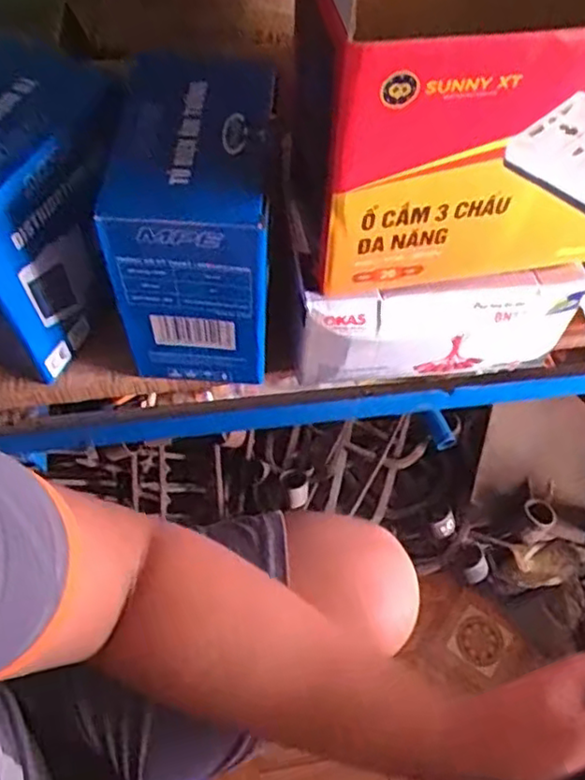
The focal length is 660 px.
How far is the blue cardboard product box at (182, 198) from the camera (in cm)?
45.5
